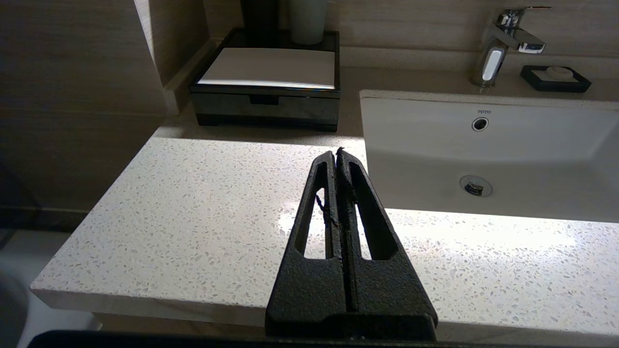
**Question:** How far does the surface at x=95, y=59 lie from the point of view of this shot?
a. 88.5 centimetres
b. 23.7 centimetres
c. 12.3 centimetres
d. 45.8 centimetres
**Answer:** d.

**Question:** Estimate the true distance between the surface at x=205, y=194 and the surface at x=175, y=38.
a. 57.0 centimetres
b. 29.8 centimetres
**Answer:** b.

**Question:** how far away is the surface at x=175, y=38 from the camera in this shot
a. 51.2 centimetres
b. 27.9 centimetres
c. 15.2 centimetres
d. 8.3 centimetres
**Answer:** a.

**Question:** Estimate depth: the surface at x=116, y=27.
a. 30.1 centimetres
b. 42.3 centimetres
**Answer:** b.

